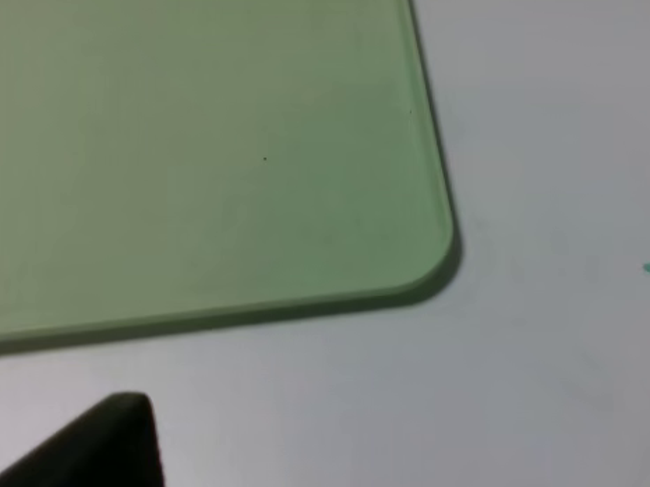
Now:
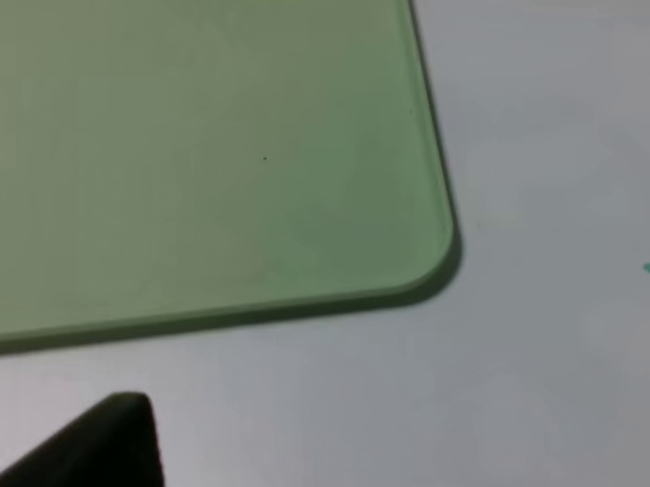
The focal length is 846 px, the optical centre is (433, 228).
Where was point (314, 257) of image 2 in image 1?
[314, 257]
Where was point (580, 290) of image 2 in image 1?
[581, 291]
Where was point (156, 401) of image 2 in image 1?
[156, 401]
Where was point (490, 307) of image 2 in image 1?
[490, 308]
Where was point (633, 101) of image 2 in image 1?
[634, 101]
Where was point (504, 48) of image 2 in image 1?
[504, 48]
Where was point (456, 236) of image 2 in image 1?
[457, 236]
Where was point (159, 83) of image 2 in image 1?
[159, 82]
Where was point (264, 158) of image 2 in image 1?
[264, 158]
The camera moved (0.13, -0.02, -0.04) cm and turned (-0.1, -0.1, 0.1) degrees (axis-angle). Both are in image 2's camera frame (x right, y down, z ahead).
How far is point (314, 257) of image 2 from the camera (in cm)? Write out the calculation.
In image 1: (314, 257)
Lens distortion: small
Without the rotation = (314, 257) rotated by (0.1, 0.1, -0.1) degrees = (316, 256)
Shift in x = 316 - 314 = 2 px, too small to triangulate
Depth ~ 39.1 cm
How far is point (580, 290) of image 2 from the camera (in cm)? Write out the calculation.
In image 1: (581, 291)
Lens distortion: small
Without the rotation = (581, 291) rotated by (0.1, 0.1, -0.1) degrees = (583, 289)
Shift in x = 583 - 580 = 3 px, too small to triangulate
Depth ~ 39.4 cm
